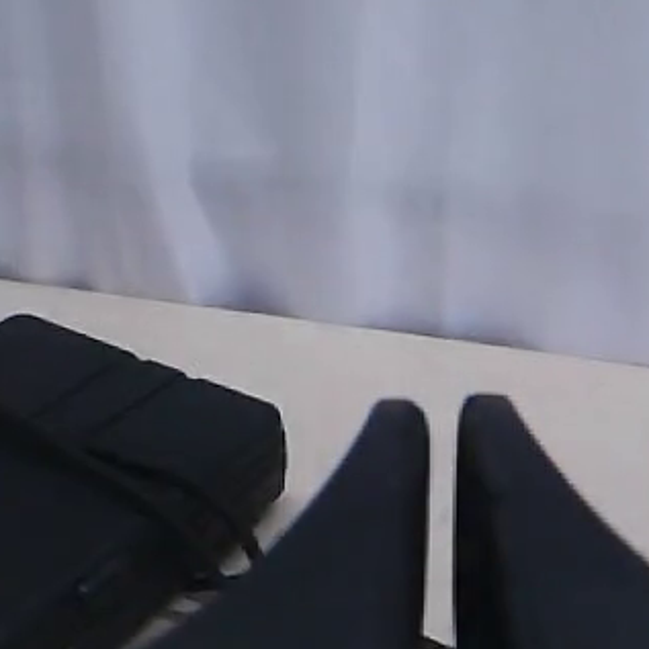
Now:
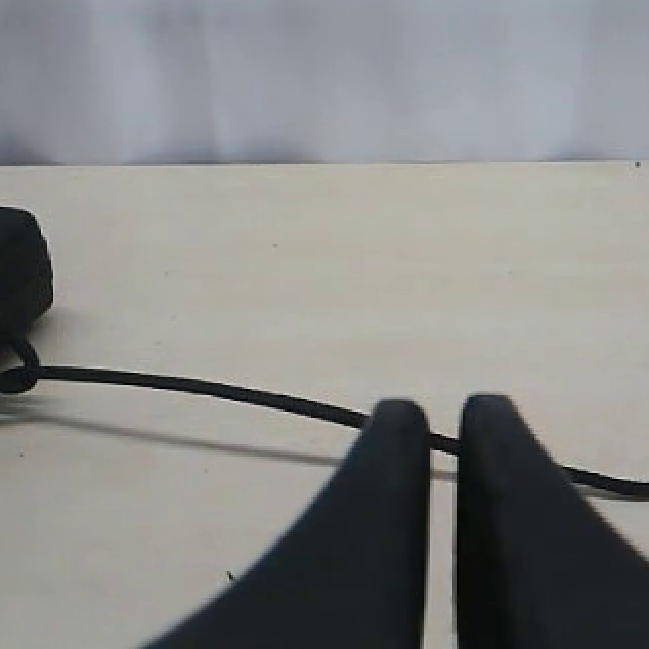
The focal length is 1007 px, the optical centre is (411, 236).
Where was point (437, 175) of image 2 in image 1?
out of view
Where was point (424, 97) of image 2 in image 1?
out of view
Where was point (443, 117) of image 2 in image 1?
out of view
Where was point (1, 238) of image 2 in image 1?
[249, 435]
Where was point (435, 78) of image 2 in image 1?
out of view
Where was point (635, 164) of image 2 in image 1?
out of view
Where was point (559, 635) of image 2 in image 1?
on the gripper
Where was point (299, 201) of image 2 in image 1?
[518, 395]
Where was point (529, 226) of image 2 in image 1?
out of view
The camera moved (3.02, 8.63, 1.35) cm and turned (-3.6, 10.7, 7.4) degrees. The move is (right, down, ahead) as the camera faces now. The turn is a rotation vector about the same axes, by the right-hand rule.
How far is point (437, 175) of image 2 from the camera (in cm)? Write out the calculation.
In image 1: out of view, so can't triangulate
Estimated depth ≈ 71.3 cm
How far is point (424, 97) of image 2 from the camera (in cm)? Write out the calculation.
In image 1: out of view, so can't triangulate
Estimated depth ≈ 71.1 cm
